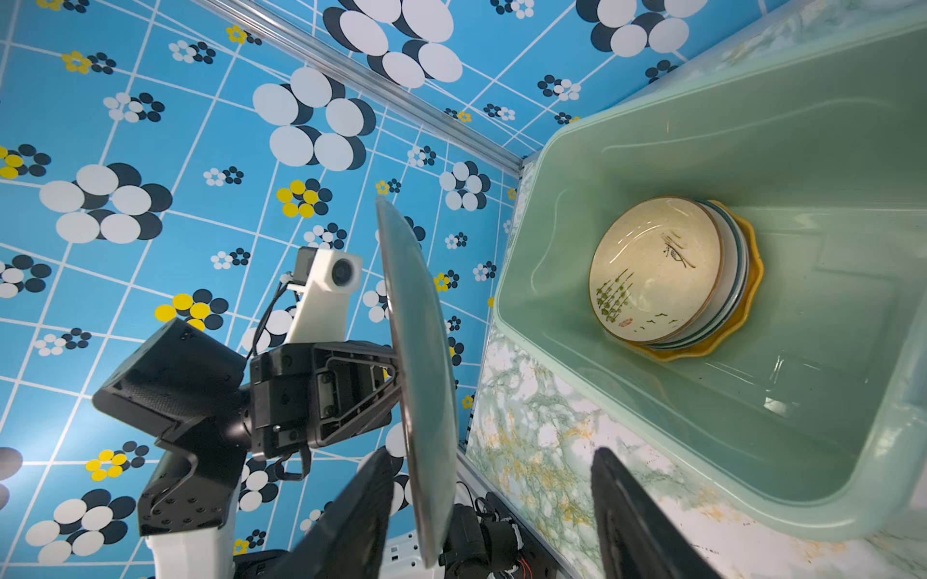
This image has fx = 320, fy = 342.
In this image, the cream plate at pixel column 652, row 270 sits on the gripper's right.
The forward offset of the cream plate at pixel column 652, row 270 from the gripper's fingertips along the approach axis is 32 cm.
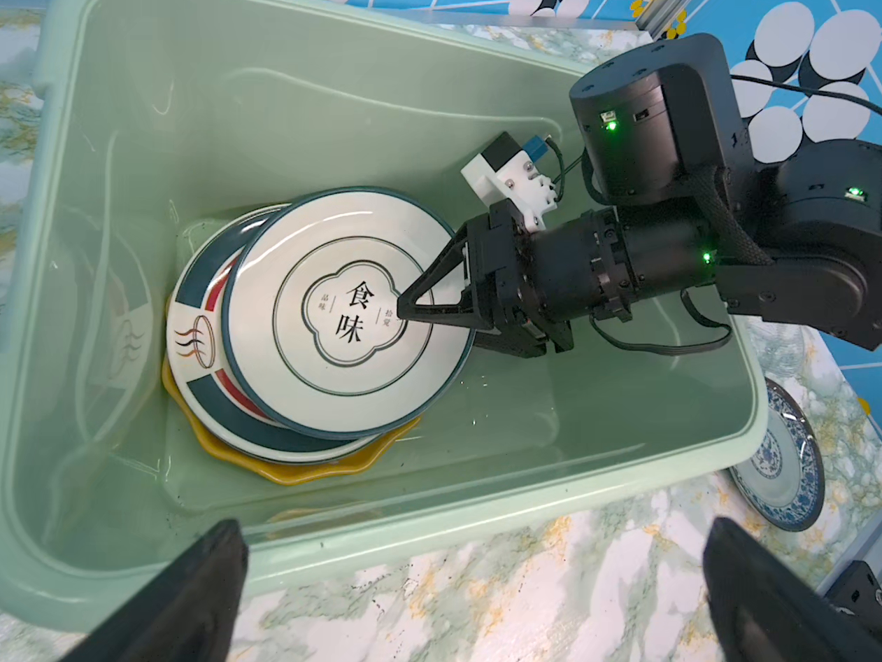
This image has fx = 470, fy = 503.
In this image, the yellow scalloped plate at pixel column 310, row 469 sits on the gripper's left.
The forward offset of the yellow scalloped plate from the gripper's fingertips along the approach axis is 18 cm.
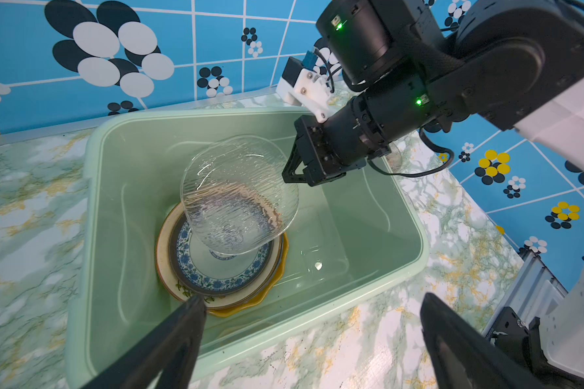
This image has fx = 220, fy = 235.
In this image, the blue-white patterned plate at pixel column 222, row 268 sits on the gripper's left.
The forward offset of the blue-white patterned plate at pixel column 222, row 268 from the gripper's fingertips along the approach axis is 19 cm.
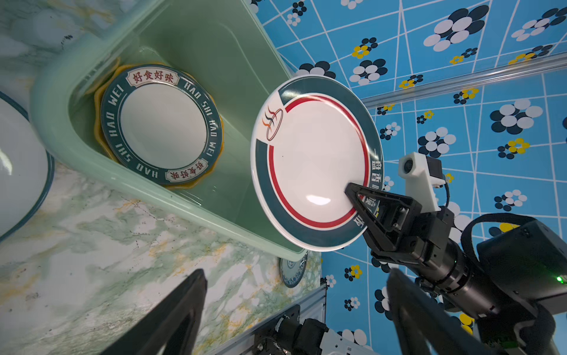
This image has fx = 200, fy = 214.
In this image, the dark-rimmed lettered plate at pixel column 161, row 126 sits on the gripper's left.
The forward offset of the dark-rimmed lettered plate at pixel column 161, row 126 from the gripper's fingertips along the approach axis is 26 cm.
